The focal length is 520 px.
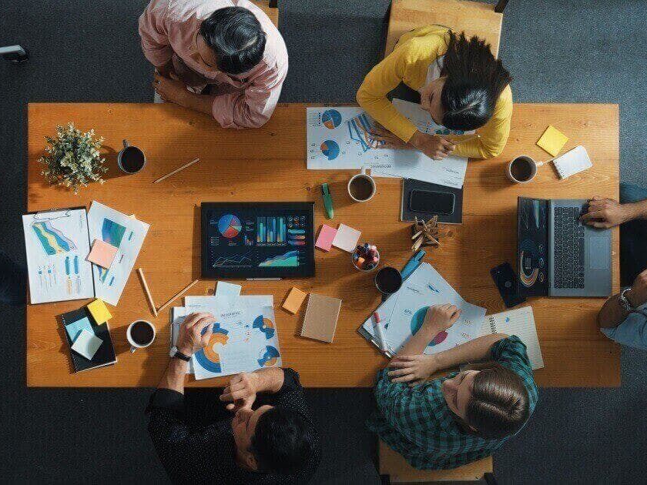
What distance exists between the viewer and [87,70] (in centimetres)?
243

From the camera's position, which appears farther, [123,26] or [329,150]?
[123,26]

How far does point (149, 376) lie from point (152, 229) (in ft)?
1.56

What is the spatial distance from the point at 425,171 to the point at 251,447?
1012mm

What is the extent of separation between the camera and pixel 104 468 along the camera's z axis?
7.78 ft

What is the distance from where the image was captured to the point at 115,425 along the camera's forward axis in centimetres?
238

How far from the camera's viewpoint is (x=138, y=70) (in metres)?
2.46

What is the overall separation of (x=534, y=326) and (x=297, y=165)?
0.94m

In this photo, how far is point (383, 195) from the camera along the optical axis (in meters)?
1.74

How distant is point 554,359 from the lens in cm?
175

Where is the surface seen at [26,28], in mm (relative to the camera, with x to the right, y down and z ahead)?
(-1399, -1010, 2426)

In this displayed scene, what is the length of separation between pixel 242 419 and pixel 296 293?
42 centimetres

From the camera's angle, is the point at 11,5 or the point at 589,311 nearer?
the point at 589,311

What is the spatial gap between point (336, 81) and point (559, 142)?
1111 millimetres

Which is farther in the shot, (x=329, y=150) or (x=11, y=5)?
(x=11, y=5)

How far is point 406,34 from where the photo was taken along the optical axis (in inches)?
73.9

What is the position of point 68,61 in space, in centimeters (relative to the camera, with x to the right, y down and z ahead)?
(-120, -85, 243)

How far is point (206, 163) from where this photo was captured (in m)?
1.71

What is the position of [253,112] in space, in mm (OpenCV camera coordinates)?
(-223, -412, 1650)

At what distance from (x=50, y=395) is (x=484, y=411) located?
1932 mm

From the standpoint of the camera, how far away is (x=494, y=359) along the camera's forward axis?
5.54 feet
